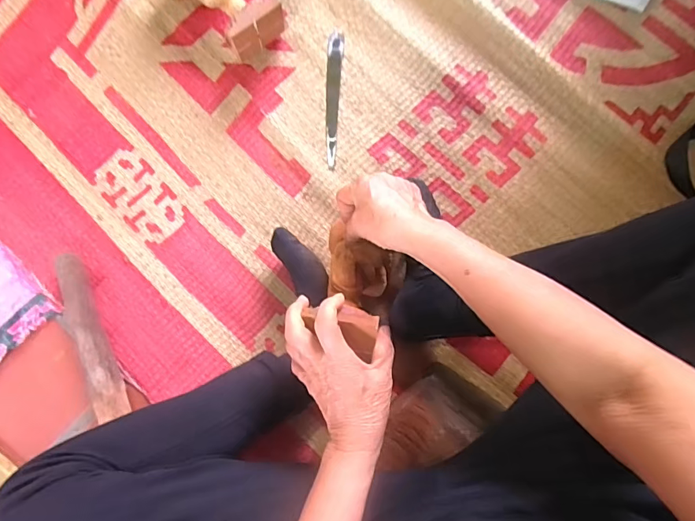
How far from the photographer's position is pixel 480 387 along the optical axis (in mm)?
579

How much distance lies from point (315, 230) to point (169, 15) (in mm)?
378

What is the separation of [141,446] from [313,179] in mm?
382

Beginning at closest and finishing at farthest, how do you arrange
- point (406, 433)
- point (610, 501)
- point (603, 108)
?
point (610, 501), point (406, 433), point (603, 108)

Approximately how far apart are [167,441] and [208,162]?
37.3 centimetres

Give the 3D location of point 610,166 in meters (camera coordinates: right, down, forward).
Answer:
(0.353, -0.127, 0.572)

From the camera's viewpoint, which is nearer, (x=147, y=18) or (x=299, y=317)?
(x=299, y=317)

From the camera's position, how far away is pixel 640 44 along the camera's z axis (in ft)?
1.867

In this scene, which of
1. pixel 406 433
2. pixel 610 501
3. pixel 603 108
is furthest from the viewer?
pixel 603 108

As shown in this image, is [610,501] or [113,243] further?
[113,243]

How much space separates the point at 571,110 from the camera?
57.0 centimetres

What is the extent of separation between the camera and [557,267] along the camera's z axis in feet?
1.378

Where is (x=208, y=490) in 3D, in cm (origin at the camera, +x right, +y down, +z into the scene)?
(-13.4, 22.2, 40.7)

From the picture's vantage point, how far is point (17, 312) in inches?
23.59

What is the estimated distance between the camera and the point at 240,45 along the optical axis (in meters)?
0.559

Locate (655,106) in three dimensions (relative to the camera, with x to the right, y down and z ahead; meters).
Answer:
(0.413, -0.207, 0.571)

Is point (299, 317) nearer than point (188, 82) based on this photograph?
Yes

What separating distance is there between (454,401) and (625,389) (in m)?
0.272

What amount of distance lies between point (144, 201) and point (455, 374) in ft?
1.627

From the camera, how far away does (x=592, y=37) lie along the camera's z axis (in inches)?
22.64

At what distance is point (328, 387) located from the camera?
0.397m

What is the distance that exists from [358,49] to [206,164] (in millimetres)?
269

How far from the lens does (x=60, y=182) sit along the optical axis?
604 mm
